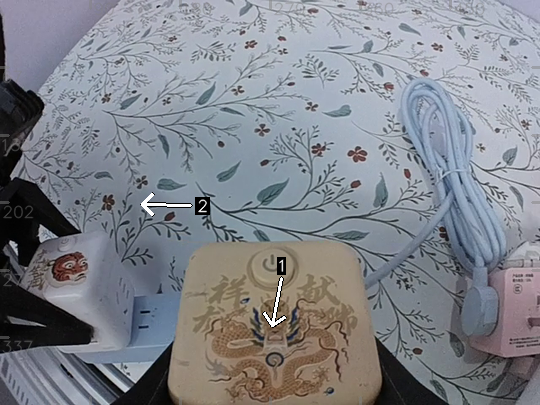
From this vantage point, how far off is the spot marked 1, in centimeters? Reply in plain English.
7.2 cm from the camera.
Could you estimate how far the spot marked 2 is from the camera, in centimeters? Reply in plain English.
Close to 26.7 cm.
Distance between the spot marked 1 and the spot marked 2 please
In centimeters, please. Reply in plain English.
Looks like 23.5 cm.
